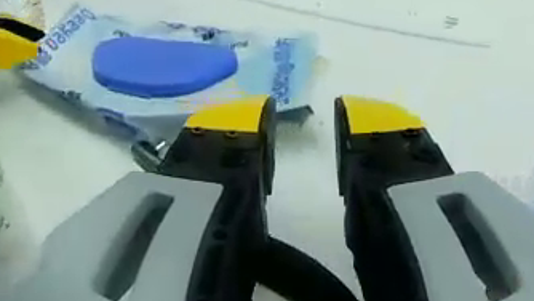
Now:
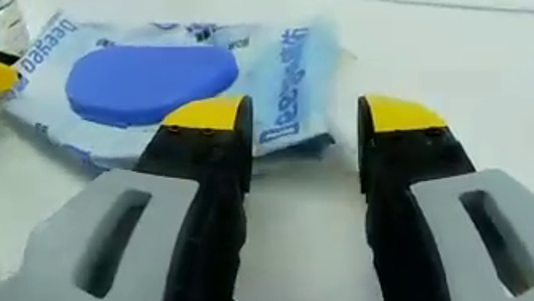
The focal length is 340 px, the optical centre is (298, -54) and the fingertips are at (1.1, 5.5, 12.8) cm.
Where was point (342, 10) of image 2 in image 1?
[322, 28]
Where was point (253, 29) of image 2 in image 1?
[250, 35]
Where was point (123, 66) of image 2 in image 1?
[146, 52]
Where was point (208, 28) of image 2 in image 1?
[212, 30]
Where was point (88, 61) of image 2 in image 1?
[109, 46]
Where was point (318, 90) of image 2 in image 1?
[303, 85]
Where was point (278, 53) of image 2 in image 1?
[272, 55]
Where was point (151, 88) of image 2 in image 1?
[171, 71]
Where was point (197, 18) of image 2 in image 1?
[201, 21]
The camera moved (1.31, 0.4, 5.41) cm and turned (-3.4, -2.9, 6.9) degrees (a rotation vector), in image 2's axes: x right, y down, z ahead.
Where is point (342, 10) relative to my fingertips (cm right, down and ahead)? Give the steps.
Same point in image 1: (322, 28)
Lens distortion: small
Corrected for the turn = (322, 28) rotated by (3.4, 2.9, -6.9) degrees = (347, 3)
Shift in y = 3 − 10 = -7 px, too small to triangulate
Depth ≈ 25.0 cm
Right of the camera = (x − centre x) × depth ÷ focal length = (342 − 298) × 25.0 ÷ 340 = 3.2 cm
Down from the camera = (y − centre y) × depth ÷ focal length = (10 − (-54)) × 25.0 ÷ 340 = 4.7 cm
From the fingertips = (right, down, depth) − fingertips = (3.2, 4.7, 25.0) − (1.1, 5.5, 12.8) = (2.1, -0.8, 12.2) cm
Between the fingers? no
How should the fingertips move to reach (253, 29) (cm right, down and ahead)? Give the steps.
Same point in image 1: (250, 35)
Lens distortion: small
Corrected for the turn = (250, 35) rotated by (3.4, 2.9, -6.9) degrees = (278, 17)
Shift in x = 278 − 253 = 25 px
Pixels from centre = 278 − 298 = -20 px
Depth = (focal length × move right − pixels from centre × move ahead) ÷ shift = (340 × 1.31 − (-20) × 5.41) ÷ 25 = (445.4 − (-108.2)) ÷ 25 = 553.6 ÷ 25 = 22.1 cm
Right of the camera ≈ -3.0 cm
Down from the camera ≈ 5.6 cm
From the fingertips = (right, down, depth) − fingertips = (-3.0, 5.6, 22.1) − (1.1, 5.5, 12.8) = (-4.1, 0.1, 9.3) cm
Between the fingers? no
